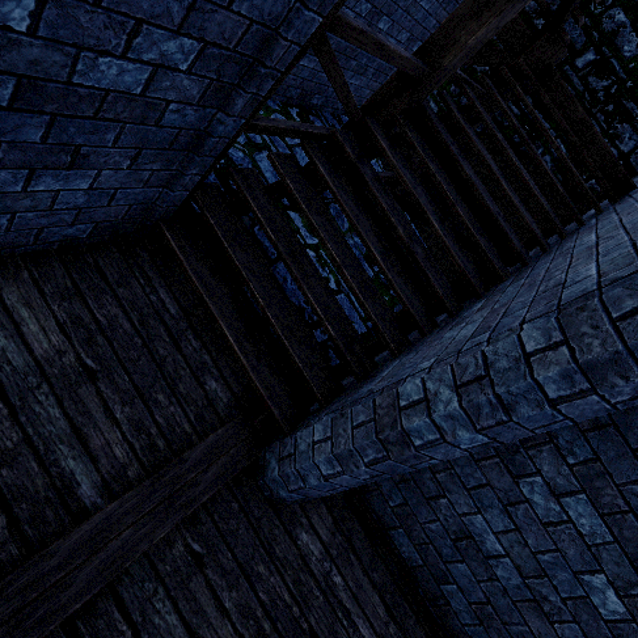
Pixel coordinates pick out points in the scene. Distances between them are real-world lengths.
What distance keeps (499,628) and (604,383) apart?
2.76 meters

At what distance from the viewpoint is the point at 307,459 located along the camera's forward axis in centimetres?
284

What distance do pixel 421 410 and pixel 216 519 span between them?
159 centimetres

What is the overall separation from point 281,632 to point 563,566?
2.00 metres

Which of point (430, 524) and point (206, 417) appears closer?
point (206, 417)

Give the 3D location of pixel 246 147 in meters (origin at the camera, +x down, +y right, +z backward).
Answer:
(-2.16, -0.91, -5.26)

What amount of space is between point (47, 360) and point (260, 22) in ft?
7.43

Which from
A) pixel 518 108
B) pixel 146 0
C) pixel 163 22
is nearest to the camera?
pixel 146 0

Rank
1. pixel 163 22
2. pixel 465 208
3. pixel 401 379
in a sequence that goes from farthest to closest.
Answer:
pixel 465 208 > pixel 401 379 > pixel 163 22

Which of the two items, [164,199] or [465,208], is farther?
[465,208]

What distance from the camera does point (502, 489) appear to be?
3.05 meters

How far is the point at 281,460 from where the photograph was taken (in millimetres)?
3051

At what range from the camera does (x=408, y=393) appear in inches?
95.0

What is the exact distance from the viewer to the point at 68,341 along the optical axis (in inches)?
106

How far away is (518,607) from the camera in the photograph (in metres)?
3.25

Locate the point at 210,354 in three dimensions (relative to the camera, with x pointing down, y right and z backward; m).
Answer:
(0.29, -0.89, -3.41)

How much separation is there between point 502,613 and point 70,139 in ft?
14.4

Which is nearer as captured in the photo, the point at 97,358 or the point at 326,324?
the point at 97,358

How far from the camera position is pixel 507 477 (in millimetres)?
3000

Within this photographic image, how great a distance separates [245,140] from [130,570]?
473cm

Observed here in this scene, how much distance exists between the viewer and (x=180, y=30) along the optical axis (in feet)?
6.20

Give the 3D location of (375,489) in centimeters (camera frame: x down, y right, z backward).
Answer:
(148, 49, -367)

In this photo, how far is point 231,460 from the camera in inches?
120
